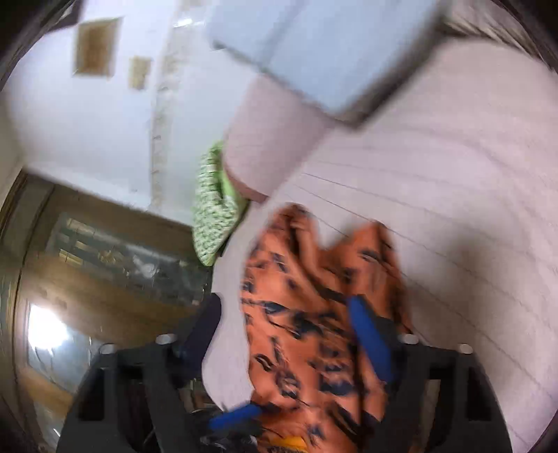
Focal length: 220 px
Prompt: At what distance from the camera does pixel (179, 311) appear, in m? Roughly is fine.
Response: About 1.35 metres from the camera.

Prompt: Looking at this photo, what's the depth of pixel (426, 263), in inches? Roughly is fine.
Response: Close to 6 inches.

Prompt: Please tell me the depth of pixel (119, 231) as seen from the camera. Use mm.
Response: 1178 millimetres from the camera.

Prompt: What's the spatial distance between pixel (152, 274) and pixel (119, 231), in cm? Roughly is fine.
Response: 39 centimetres

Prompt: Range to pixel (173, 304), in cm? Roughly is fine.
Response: Close to 134 centimetres.

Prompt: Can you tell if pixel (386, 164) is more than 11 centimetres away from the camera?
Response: Yes

